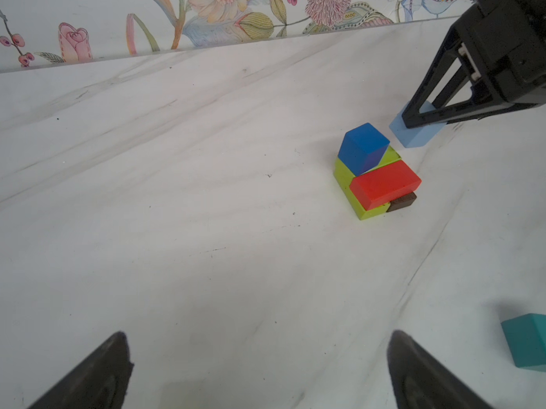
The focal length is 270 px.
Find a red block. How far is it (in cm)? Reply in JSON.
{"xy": [389, 182], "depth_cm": 25.5}
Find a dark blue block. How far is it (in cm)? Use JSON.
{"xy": [363, 144], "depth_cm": 24.0}
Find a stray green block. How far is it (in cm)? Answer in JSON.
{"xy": [543, 338], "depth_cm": 18.2}
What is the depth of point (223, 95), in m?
0.38
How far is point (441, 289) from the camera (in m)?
0.23
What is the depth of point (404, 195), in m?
0.26
